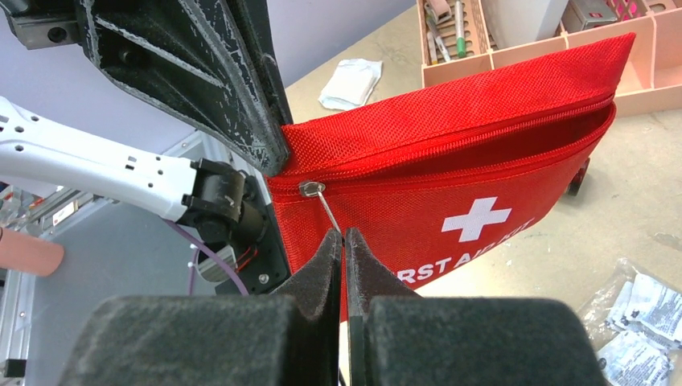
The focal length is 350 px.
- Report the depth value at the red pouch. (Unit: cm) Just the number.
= 15.5
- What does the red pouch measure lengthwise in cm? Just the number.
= 15.4
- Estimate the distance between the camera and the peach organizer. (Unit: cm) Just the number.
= 38.1
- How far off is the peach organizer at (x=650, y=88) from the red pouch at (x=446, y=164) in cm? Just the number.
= 38.4
